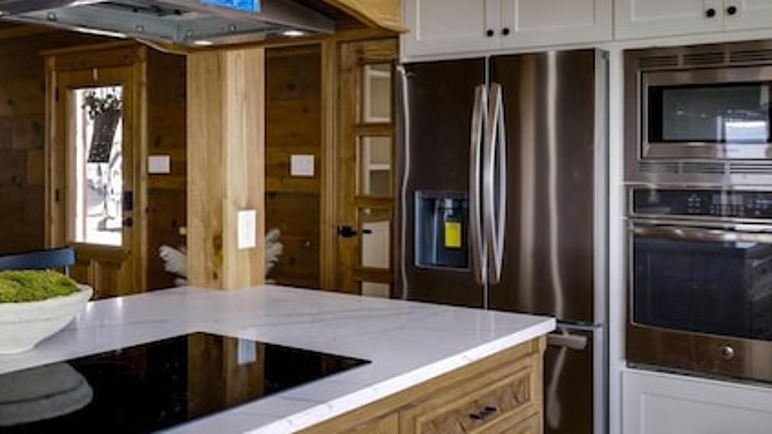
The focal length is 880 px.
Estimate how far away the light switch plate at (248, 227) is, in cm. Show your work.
Opposite edges: (246, 209), (246, 249)
Real size ≈ 11.9 cm
Size in pixels = 249 - 209 = 40 px
Distance from the camera = focal length × real size / size in pixels = 880 × 11.9 / 40 = 261.8 cm
